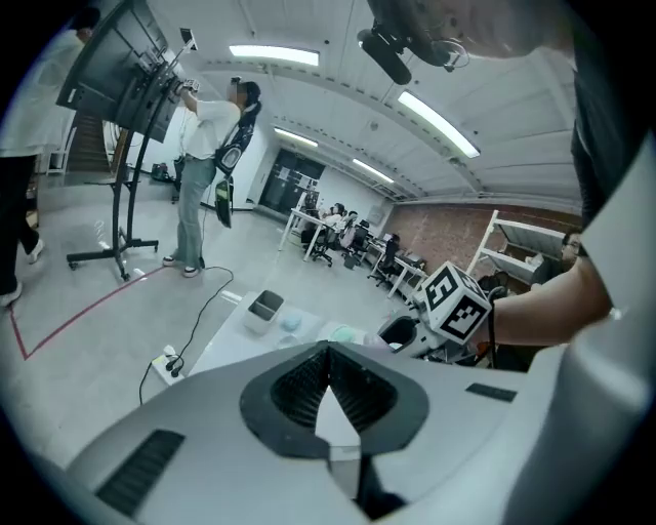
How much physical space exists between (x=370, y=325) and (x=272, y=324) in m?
1.467

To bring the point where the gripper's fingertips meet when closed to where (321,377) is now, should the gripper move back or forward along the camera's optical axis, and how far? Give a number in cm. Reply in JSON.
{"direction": "back", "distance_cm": 2.1}

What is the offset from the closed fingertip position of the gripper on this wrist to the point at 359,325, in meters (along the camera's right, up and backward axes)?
(0.366, -0.601, -1.497)

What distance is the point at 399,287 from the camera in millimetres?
3575

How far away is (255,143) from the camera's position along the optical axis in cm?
323.8

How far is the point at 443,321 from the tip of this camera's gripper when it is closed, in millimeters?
143

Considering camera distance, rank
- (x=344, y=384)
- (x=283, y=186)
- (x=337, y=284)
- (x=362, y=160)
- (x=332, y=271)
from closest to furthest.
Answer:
(x=344, y=384) → (x=337, y=284) → (x=332, y=271) → (x=362, y=160) → (x=283, y=186)

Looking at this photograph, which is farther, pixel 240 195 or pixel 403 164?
pixel 240 195

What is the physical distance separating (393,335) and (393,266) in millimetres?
3509

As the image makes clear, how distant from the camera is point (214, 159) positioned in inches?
33.36

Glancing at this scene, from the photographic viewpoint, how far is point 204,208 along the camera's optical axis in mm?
2939

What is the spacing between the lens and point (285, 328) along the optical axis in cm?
54.1

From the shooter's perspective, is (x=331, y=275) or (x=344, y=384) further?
(x=331, y=275)

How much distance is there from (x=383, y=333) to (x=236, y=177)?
454.3 cm

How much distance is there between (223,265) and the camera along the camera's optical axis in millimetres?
1478

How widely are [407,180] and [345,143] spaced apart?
1.996m

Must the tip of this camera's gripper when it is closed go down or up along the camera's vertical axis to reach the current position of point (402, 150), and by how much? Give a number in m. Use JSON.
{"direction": "up", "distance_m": 2.483}

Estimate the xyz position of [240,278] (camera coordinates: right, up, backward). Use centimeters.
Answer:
(-83.5, -12.5, -141.8)

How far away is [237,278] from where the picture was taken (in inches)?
54.86

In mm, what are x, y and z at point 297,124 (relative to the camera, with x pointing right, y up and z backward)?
(-712, 3710, -3199)

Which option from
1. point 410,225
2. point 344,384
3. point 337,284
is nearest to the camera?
point 344,384

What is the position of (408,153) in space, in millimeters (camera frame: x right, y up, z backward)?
(1751, 2364, -2598)

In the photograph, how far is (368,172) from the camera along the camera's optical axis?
13.814ft

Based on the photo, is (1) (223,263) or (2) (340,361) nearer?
(2) (340,361)

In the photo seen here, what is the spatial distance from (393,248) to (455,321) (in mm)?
3332

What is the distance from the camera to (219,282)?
3.980 ft

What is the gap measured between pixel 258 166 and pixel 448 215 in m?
5.288
